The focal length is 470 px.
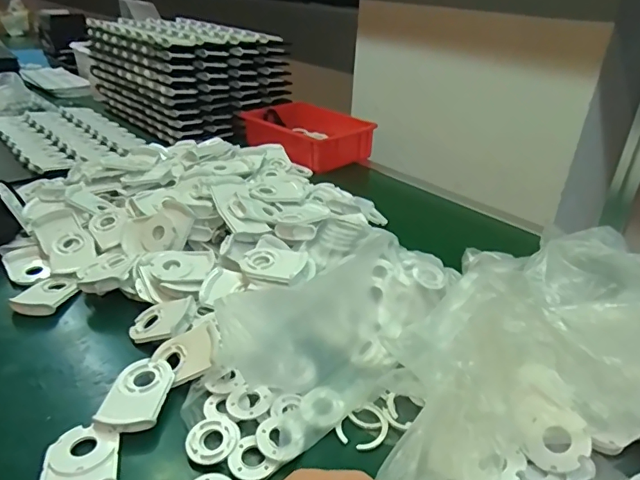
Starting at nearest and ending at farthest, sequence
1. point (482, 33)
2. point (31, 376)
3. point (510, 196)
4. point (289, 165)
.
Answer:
point (31, 376)
point (289, 165)
point (482, 33)
point (510, 196)

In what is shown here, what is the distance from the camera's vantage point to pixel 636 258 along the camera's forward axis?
0.460 metres

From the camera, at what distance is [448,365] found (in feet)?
1.297

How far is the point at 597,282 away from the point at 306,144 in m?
0.718

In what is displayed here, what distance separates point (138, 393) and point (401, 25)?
1394mm

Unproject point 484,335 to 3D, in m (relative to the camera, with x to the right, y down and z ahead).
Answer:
(0.136, 0.079, 0.382)

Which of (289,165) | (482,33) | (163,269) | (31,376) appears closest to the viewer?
(31,376)

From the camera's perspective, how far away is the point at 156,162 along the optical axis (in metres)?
0.912

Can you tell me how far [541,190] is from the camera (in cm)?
148.0

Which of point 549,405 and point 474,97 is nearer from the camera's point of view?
point 549,405

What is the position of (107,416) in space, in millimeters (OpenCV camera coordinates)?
(-198, 165, 454)

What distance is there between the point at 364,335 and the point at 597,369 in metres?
0.281

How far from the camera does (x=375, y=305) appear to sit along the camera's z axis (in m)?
0.604

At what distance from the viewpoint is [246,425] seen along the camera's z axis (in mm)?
465

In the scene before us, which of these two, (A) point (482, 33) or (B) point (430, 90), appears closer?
(A) point (482, 33)

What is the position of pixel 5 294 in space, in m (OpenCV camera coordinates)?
(-0.415, 0.072, 0.651)

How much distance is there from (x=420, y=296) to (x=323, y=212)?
21.1 centimetres

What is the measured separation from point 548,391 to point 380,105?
137.8 centimetres

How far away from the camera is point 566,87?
1368 mm

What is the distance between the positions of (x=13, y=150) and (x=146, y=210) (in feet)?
2.378

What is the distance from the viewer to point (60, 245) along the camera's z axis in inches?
27.96

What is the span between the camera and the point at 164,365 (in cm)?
51.6
